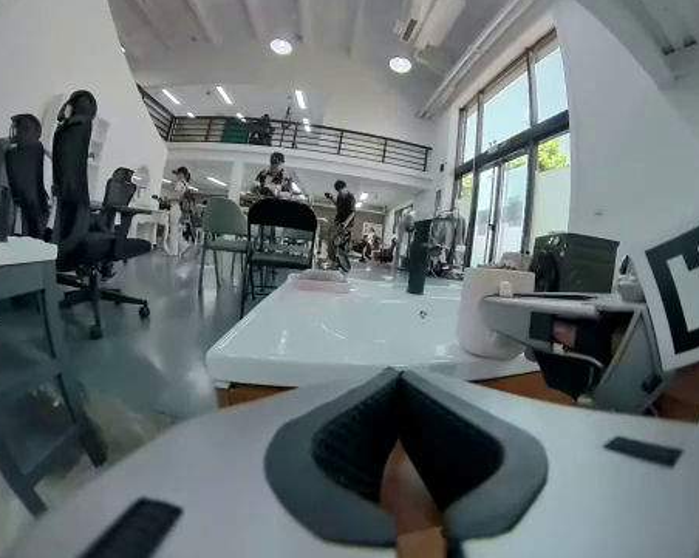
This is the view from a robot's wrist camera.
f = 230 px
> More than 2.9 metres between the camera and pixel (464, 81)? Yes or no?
Yes.
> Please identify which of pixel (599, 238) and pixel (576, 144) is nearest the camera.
Pixel (599, 238).
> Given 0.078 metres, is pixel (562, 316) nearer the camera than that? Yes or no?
No.
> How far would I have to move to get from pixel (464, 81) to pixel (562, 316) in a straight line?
Roughly 6.21 metres.
